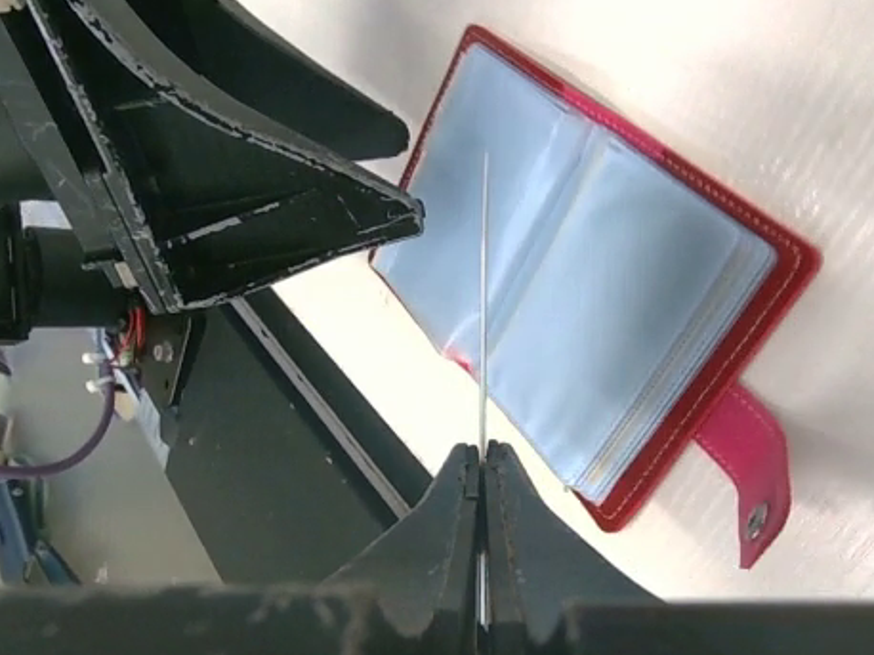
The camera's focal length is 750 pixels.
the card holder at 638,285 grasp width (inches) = 3.7
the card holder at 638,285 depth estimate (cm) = 21.9
